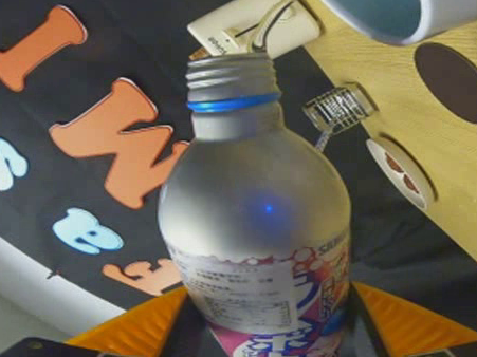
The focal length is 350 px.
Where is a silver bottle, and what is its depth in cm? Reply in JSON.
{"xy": [253, 203], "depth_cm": 9.5}
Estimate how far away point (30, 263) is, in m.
1.299
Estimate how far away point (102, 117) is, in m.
0.821
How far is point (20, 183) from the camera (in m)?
0.874
